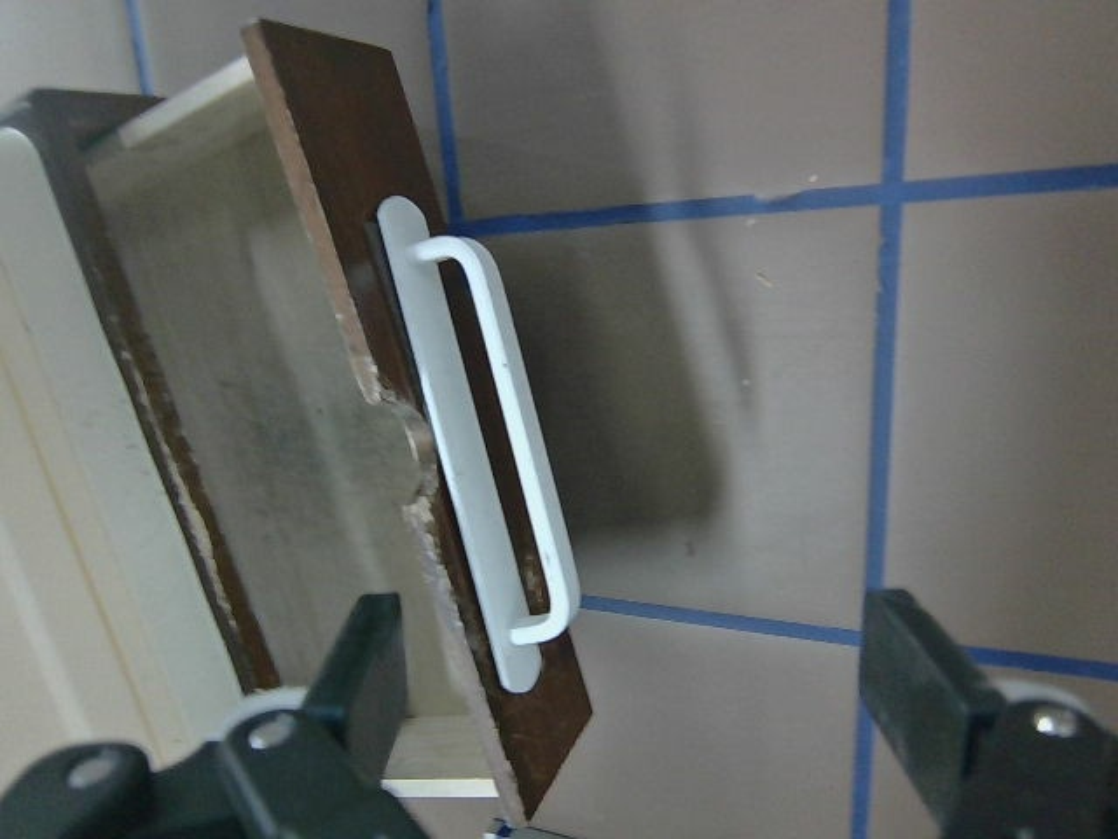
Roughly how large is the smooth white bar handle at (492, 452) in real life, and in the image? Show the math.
Real span ≈ 15.8 cm
Opposite edges: (436, 237), (542, 640)
Apparent span = √((542 - 436)² + (640 - 237)²) = 417 px
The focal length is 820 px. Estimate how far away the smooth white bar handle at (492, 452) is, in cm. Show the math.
Depth = focal length × real span / apparent span = 820 × 15.8 / 417 = 31.1 cm
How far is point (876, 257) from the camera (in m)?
0.39
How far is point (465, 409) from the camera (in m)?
0.32
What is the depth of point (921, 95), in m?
0.36
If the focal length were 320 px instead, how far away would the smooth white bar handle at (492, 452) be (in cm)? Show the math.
Depth = focal length × real span / apparent span = 320 × 15.8 / 417 = 12.1 cm
